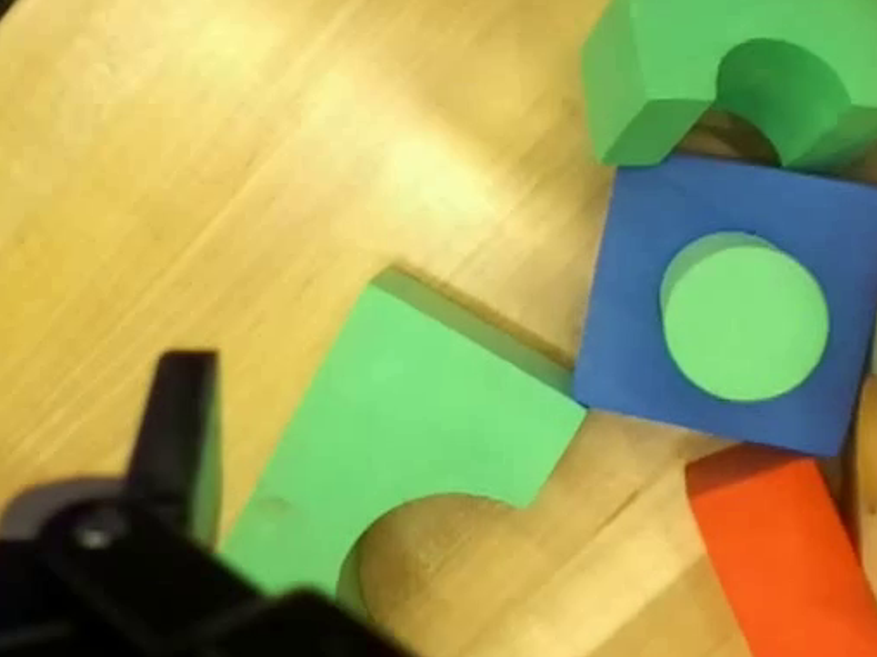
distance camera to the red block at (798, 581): 14in
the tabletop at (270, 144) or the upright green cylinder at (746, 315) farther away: The tabletop
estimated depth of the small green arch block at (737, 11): 13in
